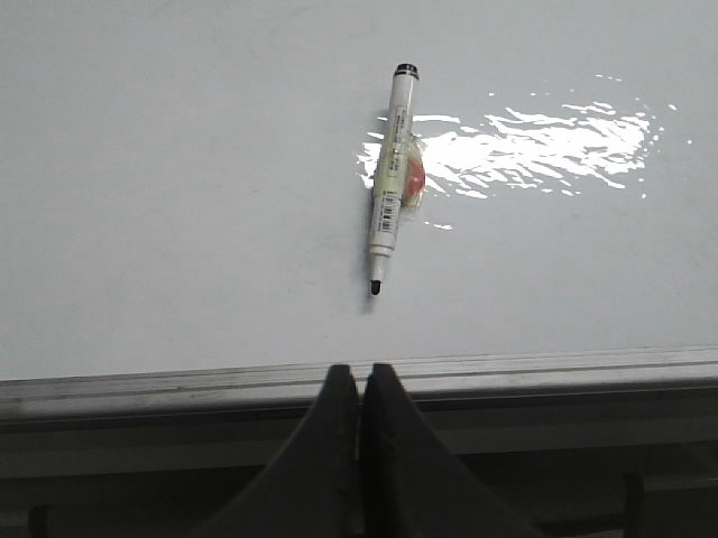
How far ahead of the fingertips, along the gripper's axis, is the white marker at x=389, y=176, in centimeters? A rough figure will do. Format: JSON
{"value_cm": 21}
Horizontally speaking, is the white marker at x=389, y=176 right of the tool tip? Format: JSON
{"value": true}
